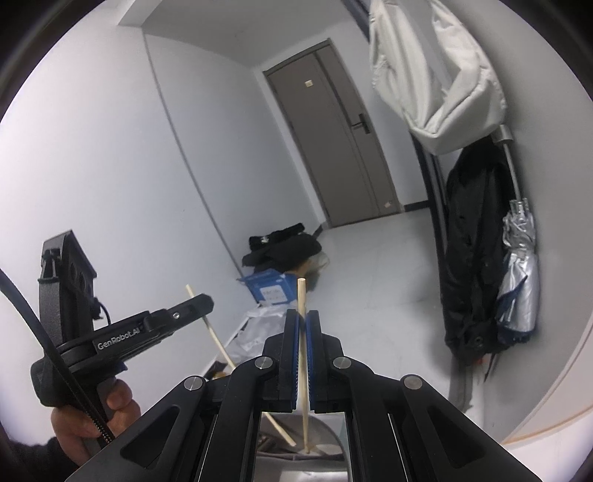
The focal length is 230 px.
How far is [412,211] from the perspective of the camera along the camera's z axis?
2140mm

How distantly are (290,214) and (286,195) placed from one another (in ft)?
0.599

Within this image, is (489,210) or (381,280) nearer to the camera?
(489,210)

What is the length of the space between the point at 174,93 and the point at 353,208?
2071 mm

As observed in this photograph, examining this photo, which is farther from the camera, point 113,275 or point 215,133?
point 215,133

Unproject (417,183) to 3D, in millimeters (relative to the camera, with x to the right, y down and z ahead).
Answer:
(1137, -741, 2015)

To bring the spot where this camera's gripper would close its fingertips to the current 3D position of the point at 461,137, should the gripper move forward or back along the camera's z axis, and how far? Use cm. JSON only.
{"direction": "forward", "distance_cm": 8.8}

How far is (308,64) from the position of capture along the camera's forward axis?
1.743 metres

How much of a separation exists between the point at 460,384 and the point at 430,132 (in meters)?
0.789

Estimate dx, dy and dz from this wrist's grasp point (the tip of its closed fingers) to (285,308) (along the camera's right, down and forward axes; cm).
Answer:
(-10.7, 25.5, 115.4)

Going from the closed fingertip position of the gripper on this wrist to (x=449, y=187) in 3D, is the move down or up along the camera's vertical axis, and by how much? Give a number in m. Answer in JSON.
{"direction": "up", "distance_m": 0.180}

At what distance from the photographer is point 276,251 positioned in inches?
50.90

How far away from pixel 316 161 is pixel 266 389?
2.508 meters

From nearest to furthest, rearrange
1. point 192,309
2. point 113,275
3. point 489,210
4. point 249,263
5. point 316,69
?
point 192,309, point 489,210, point 113,275, point 249,263, point 316,69

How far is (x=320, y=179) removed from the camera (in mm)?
2416

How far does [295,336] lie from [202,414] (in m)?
0.054

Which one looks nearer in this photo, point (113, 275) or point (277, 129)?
point (113, 275)

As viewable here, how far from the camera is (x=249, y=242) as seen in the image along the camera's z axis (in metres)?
1.554

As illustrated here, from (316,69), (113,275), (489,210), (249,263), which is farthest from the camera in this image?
(316,69)

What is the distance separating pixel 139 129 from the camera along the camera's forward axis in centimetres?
86.8

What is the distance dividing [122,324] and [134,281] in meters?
0.976

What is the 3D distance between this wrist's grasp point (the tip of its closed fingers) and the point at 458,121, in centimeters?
28.7

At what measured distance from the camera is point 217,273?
1.260 m

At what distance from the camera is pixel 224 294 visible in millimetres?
1271

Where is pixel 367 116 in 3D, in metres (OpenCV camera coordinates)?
(0.615, -1.375, 1.862)

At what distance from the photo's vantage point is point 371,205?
2349mm

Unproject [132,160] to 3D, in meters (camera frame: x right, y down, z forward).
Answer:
(-0.872, -0.495, 0.844)
